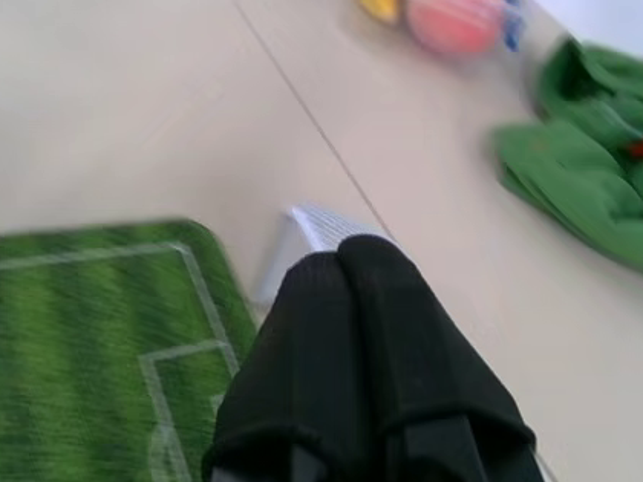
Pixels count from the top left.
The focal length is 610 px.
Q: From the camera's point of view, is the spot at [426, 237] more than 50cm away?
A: Nope.
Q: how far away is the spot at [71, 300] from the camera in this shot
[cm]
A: 21.9cm.
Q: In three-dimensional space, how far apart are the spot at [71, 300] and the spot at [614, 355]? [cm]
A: 25.8cm.
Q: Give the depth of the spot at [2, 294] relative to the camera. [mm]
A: 212mm.
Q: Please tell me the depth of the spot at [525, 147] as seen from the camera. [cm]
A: 37.5cm.
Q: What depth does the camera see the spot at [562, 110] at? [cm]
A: 45.8cm.
